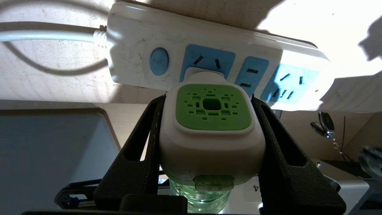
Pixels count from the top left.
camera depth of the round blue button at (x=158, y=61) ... 137 millimetres
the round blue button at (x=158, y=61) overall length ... 21 millimetres
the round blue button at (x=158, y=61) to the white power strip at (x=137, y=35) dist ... 22 millimetres
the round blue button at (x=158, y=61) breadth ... 13 millimetres
